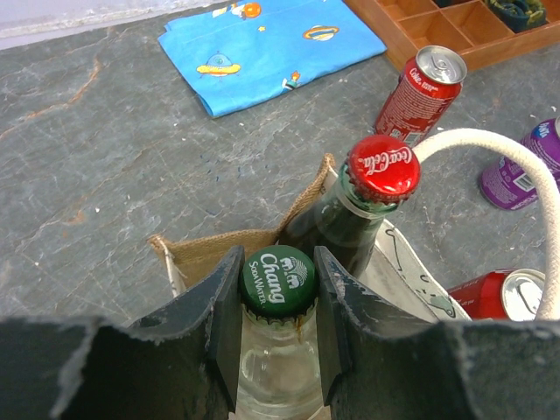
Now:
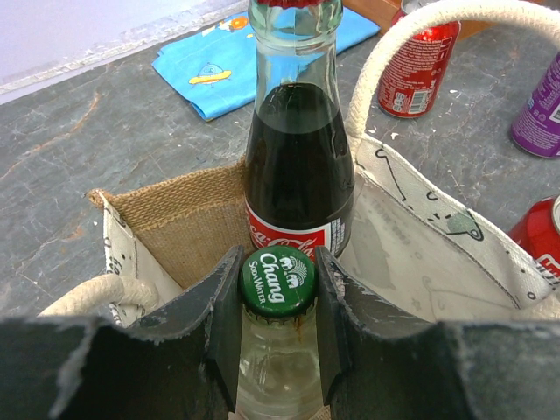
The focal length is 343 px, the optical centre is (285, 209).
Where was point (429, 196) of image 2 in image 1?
[422, 277]
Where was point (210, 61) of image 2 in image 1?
[220, 50]
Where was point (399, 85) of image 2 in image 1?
[398, 123]
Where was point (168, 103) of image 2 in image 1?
[174, 89]
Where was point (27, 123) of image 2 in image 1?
[19, 83]
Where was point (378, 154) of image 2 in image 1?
[388, 232]
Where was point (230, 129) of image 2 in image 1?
[235, 130]
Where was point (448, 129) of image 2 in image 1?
[429, 167]
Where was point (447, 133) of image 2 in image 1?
[428, 170]
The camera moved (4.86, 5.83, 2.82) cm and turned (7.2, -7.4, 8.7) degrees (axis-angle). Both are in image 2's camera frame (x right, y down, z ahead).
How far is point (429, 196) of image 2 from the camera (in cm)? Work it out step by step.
Match in image 1: (422, 277)
Lens distortion: small
With the camera's turn undone = (422, 277) rotated by (-7.2, 7.4, -8.7) degrees = (495, 302)
Parallax in y = 302 − 196 = 106 px
Pixels from centre = 302 − 209 = 93 px
Depth = (focal length × move down − pixels from centre × move ahead) / parallax = (343 × 5.83 − 93 × 2.82) / 106 = (1999.69 − 262.26) / 106 = 1737.43 / 106 = 16.4 cm
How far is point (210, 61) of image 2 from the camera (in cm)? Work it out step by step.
Match in image 1: (220, 50)
Lens distortion: small
With the camera's turn undone = (220, 50) rotated by (-7.2, 7.4, -8.7) degrees = (248, 110)
Parallax in y = 110 − 61 = 49 px
Pixels from centre = 110 − 209 = -99 px
Depth = (focal length × move down − pixels from centre × move ahead) / parallax = (343 × 5.83 − (-99) × 2.82) / 49 = (1999.69 − (-279.18)) / 49 = 2278.87 / 49 = 46.5 cm
